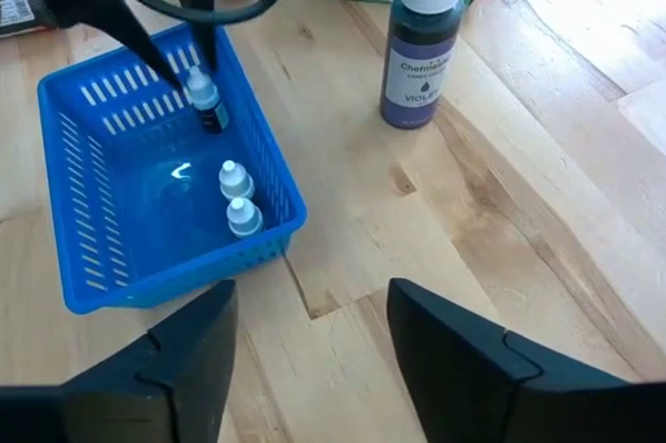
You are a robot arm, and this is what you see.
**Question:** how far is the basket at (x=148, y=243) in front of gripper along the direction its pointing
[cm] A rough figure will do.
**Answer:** 14

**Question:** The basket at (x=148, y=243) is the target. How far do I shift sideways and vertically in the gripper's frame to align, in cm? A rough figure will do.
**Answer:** left 9 / down 4

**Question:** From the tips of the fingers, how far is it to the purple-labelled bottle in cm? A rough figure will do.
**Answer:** 17

